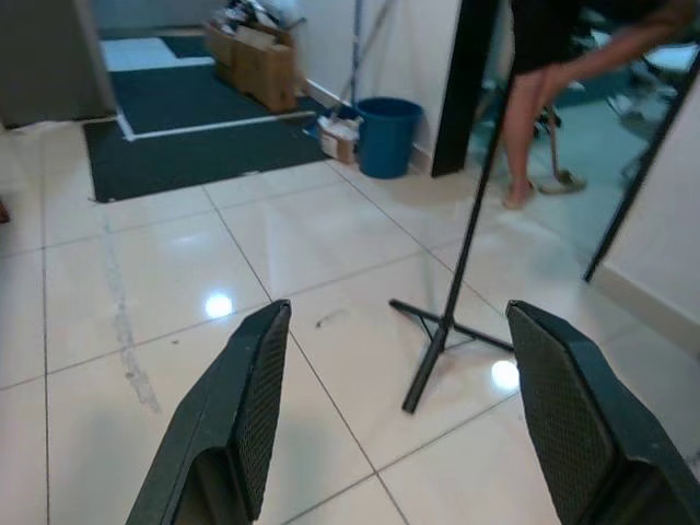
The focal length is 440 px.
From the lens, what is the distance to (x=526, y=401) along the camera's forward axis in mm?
98

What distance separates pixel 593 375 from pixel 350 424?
36.93 inches

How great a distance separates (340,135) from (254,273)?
83.0 centimetres

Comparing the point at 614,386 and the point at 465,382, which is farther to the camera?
the point at 465,382

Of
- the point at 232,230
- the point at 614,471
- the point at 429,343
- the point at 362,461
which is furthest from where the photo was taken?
the point at 232,230

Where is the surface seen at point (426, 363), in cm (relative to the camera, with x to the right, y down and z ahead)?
(17.3, 24.1, 100.2)

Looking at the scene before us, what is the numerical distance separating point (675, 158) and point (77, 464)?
146.3 cm

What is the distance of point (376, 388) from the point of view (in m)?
1.025

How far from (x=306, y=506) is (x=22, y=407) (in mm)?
637

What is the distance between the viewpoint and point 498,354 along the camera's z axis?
1.113 m

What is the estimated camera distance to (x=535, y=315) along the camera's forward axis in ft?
0.332

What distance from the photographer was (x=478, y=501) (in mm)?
840

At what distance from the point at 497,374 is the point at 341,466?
432 mm

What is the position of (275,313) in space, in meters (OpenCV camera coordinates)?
(-0.017, 0.013, 0.103)

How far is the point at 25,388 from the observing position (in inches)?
38.51

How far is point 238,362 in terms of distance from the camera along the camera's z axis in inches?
3.11

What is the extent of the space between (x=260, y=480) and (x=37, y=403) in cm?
111.2

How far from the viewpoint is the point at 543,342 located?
8.8 cm

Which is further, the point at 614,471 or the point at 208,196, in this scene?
the point at 208,196

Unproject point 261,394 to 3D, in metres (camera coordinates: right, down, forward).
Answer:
(-0.016, 0.026, 0.083)

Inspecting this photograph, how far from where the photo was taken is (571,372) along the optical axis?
0.256 feet

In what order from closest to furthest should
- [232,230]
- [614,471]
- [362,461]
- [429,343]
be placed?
1. [614,471]
2. [362,461]
3. [429,343]
4. [232,230]
